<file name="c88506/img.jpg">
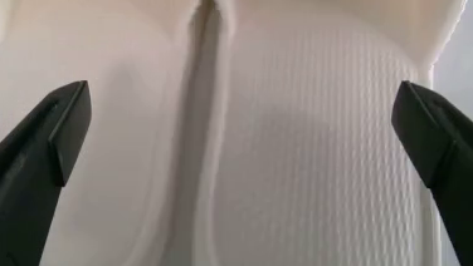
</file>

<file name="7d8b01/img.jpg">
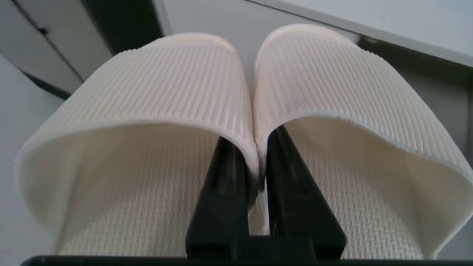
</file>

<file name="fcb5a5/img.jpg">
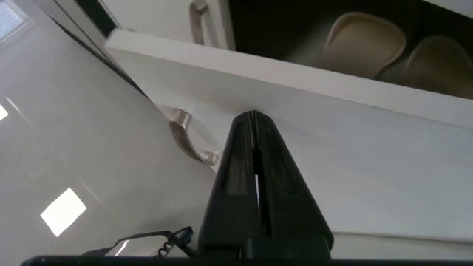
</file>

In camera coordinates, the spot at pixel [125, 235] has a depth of 87.2 centimetres.
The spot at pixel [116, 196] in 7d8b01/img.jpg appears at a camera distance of 19.3 centimetres.
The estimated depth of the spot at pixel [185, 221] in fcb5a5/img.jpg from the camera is 83.6 centimetres.
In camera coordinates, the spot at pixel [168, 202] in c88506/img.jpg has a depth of 18.2 centimetres.
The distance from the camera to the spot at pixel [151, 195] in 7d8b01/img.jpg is 19.2 centimetres.
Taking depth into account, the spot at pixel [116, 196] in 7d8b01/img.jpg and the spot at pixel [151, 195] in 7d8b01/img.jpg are 3.0 centimetres apart.
